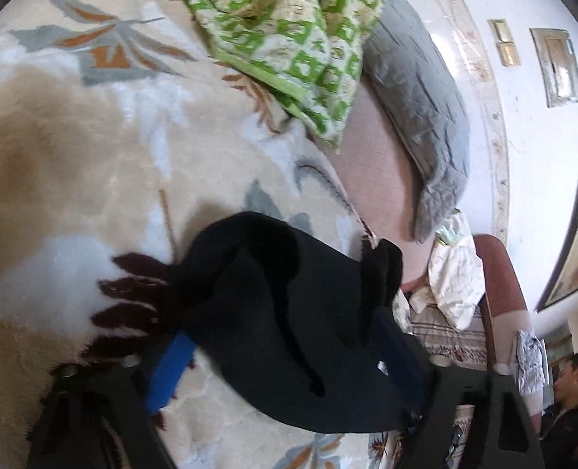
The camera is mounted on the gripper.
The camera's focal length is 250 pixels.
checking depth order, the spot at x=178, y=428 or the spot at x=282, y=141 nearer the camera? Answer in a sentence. That would be the spot at x=178, y=428.
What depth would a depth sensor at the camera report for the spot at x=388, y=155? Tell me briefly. Depth: 46.7 cm.
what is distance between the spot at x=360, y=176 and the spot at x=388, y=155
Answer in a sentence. They're about 7.8 cm apart.
